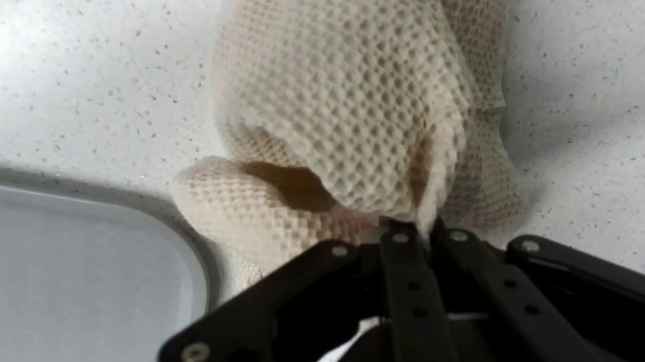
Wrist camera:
pixel of the cloth: (346,82)
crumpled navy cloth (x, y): not found
camera range to the point at (69,185) (cm): 26.5
closer to camera (the point at (555,122) vs the point at (562,358)): point at (562,358)
